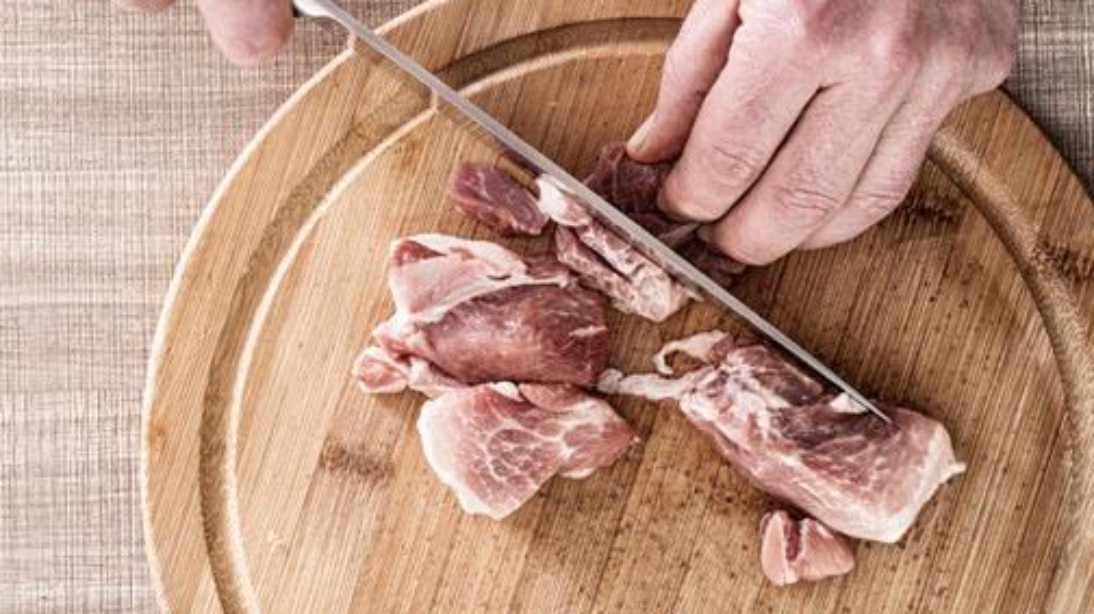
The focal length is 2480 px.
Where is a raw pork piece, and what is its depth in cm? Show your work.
Pixel: (819, 443)
Opposite edges: (684, 378), (930, 495)
Apparent span = sqrt((930 - 684)^2 + (495 - 378)^2) = 272 px
True span ≈ 8.3 cm
Distance = focal length * true span / apparent span = 2480 * 8.3 / 272 = 75.7 cm
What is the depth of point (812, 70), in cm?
72.3
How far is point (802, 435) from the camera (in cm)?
75.3
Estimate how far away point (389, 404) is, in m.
0.77
